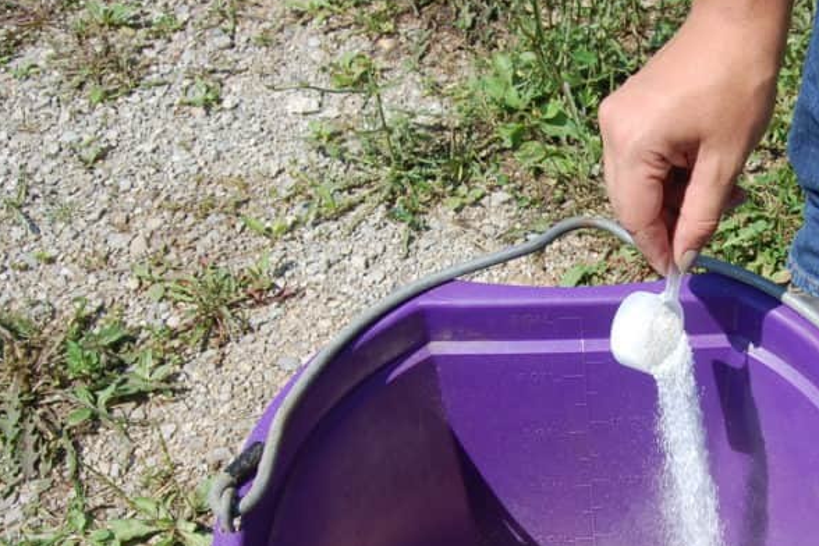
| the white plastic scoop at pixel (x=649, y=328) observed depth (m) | 0.74 |
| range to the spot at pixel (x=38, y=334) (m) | 1.03 |
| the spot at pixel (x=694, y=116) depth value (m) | 0.65 |
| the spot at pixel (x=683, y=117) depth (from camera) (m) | 0.65 |
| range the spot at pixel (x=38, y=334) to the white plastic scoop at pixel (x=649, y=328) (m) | 0.49 |
